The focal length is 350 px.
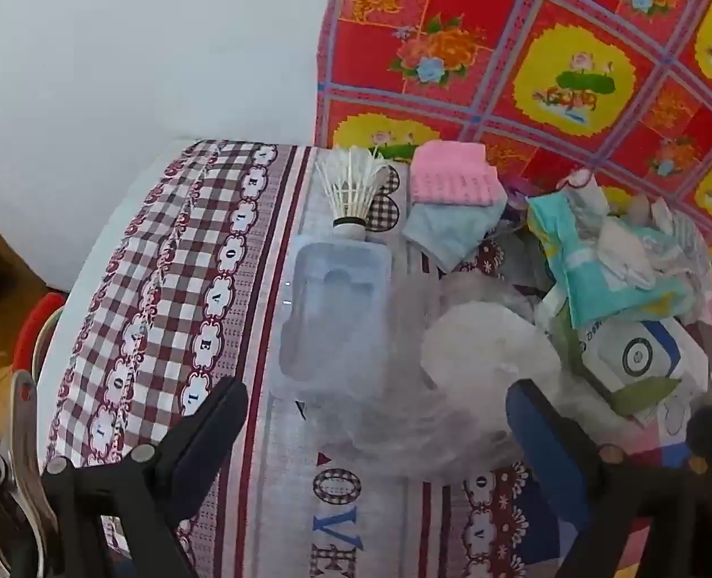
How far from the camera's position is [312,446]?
208 mm

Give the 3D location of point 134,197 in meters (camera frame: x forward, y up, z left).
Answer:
(0.291, 0.092, 0.227)

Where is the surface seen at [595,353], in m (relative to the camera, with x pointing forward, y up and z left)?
(0.223, -0.052, -0.189)

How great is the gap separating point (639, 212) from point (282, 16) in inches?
16.74

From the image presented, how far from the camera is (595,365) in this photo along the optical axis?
0.726 ft

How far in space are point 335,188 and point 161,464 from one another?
0.243m

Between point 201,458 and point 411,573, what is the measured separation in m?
0.183

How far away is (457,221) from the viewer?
28.7 centimetres

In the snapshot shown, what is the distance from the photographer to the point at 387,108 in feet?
0.942

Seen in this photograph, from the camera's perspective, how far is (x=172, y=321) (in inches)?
9.32

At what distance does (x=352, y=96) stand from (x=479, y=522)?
14.19 inches

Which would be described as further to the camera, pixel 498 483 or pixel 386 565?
pixel 498 483

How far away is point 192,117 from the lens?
0.317 metres

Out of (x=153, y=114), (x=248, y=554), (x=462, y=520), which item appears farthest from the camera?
(x=153, y=114)

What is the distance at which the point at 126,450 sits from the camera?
0.183 metres

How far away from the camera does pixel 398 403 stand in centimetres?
22.9

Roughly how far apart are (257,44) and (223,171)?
12.7 cm

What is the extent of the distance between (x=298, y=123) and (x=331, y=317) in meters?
0.206

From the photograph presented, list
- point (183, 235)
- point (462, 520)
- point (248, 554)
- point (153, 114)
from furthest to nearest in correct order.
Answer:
1. point (153, 114)
2. point (183, 235)
3. point (462, 520)
4. point (248, 554)

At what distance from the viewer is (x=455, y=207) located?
0.293 m

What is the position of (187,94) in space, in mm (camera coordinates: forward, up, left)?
(290, 203, 181)

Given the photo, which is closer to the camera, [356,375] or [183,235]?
[356,375]

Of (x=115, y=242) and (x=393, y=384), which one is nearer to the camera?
(x=393, y=384)
